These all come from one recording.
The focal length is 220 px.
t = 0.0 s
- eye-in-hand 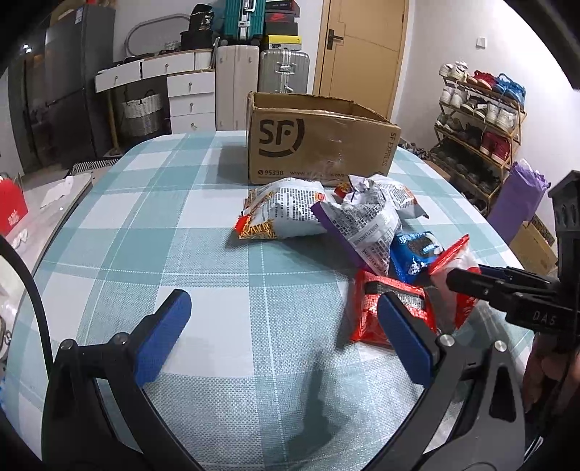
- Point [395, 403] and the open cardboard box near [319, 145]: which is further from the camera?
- The open cardboard box near [319, 145]
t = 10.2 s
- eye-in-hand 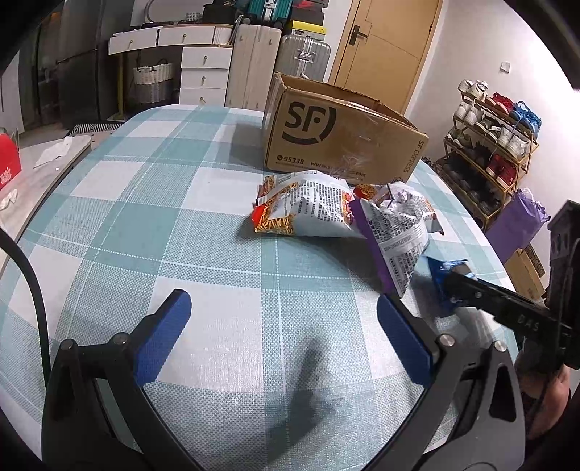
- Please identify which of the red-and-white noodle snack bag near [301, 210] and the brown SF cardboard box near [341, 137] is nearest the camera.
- The red-and-white noodle snack bag
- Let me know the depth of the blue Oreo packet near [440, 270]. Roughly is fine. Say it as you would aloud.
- One hundred sixty-six millimetres
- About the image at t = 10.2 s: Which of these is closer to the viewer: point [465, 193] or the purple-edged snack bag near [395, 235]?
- The purple-edged snack bag near [395, 235]
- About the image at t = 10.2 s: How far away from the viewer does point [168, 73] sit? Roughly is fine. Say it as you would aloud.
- One thousand one hundred seventy-seven millimetres
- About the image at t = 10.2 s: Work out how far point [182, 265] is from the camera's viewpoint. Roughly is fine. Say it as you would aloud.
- One hundred forty-nine millimetres
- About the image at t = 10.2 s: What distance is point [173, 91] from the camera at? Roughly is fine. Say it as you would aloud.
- One thousand three hundred twenty-five millimetres
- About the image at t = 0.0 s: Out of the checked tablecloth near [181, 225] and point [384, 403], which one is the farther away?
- The checked tablecloth near [181, 225]
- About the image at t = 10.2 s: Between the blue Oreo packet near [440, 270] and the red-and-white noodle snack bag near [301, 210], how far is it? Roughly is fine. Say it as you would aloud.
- One hundred thirty-nine millimetres
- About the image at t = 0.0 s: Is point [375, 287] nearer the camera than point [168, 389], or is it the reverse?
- Point [168, 389]
